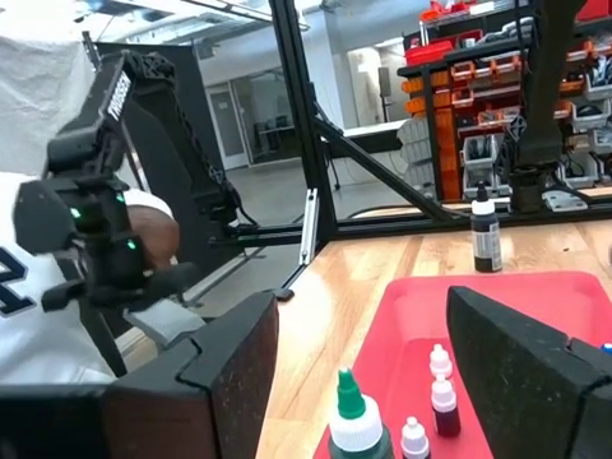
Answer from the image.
Euclidean distance pixel column 597, row 47 to pixel column 486, row 207 (metres)	1.36
pixel column 70, row 38 depth (metres)	1.59
closest to lens, pixel column 240, row 126 or pixel column 597, row 47	pixel column 597, row 47
